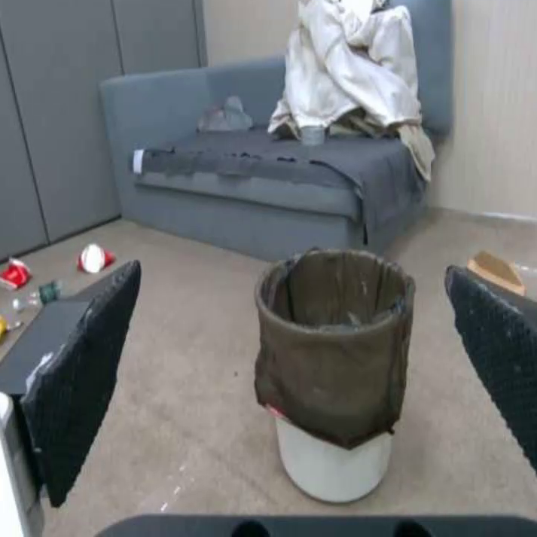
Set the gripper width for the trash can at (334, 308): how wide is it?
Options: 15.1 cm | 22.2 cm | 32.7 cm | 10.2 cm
22.2 cm
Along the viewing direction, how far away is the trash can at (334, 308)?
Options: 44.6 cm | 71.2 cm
71.2 cm
